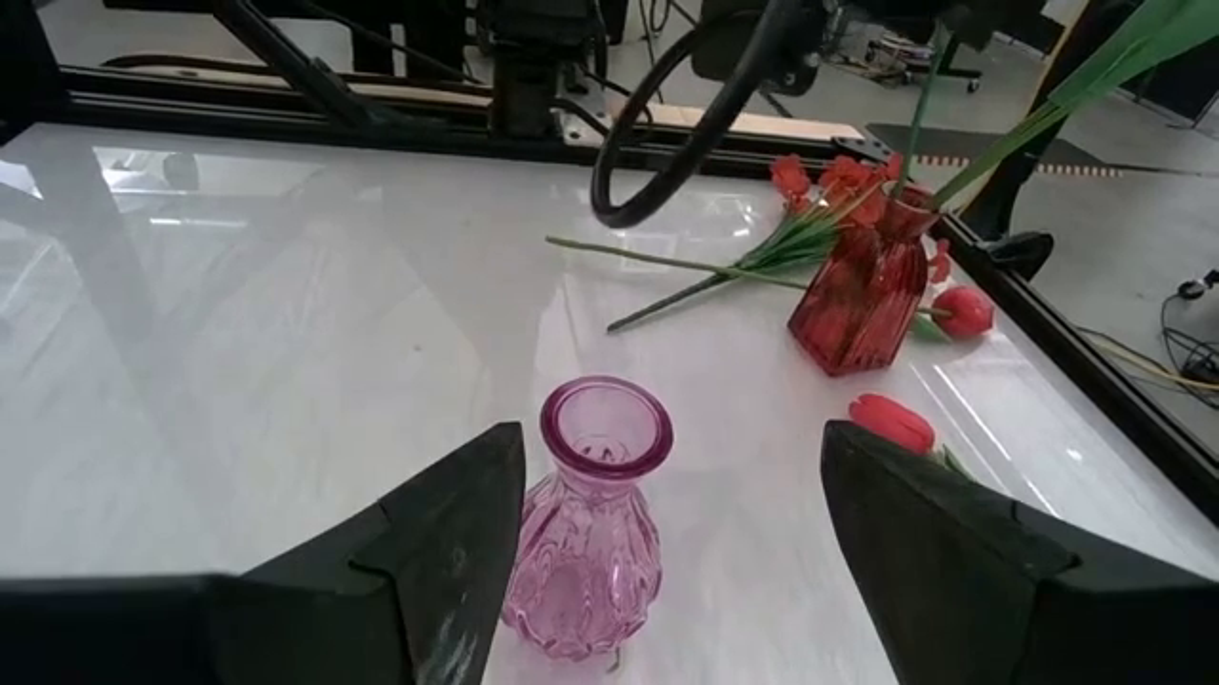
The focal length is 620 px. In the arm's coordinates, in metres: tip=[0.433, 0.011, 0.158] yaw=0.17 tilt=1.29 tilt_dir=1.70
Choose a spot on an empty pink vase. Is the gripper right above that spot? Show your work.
Empty pink vase: at (587, 514)
Going straight down, the gripper lands: below the image
Gap right in the image ≈ -0.009 m
Gap up in the image ≈ 0.040 m
Image right, in the arm's axes = (cos(yaw), sin(yaw)) = (cos(0.17), sin(0.17)) = (0.986, 0.169)
Image up, in the arm's axes = (-sin(yaw), cos(yaw)) = (-0.169, 0.986)
Move = gap right × image right + gap up × image up = -0.009 × (0.986, 0.169) + 0.040 × (-0.169, 0.986) = (-0.016, 0.038) m
Goal = tip + move = (0.433, 0.011) + (-0.016, 0.038) = (0.417, 0.049) m
Distance to move = √((-0.016)² + 0.038²) = 0.041 m
Lined up (within 0.02 m)? 0.041 ≥ 0.02, so no
